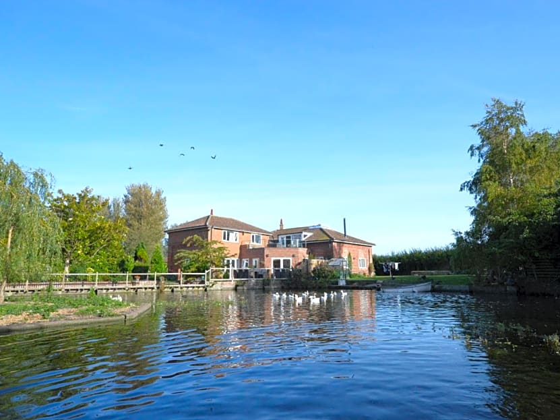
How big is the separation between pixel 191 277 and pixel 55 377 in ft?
124

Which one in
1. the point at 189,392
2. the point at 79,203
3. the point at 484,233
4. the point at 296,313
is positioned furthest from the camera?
the point at 79,203

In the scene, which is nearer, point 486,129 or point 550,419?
point 550,419

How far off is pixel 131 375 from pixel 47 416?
2.47 metres

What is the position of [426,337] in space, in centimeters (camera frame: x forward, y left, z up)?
(1298, -459, -400)

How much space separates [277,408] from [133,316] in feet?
41.6

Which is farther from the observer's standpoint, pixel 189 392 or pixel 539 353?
pixel 539 353

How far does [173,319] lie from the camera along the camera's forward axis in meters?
17.8

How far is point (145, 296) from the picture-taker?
33709 mm

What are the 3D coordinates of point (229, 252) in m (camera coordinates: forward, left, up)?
(52.26, 6.35, -5.35)

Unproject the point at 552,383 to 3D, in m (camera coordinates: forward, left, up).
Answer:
(7.62, -5.03, -3.21)

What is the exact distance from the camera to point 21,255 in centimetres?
1917

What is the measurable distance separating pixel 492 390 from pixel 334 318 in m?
10.9

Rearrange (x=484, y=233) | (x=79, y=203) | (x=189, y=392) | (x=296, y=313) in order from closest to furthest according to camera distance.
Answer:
(x=189, y=392)
(x=296, y=313)
(x=484, y=233)
(x=79, y=203)

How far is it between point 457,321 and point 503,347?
5.78 meters

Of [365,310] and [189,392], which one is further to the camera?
[365,310]

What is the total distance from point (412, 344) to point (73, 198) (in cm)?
4083

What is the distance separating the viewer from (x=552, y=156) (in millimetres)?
32835

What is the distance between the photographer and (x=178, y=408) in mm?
6673

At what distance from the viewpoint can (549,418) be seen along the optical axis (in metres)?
5.99

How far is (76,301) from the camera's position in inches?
809

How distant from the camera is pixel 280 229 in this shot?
68.6m

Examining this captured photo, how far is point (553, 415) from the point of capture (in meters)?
6.09
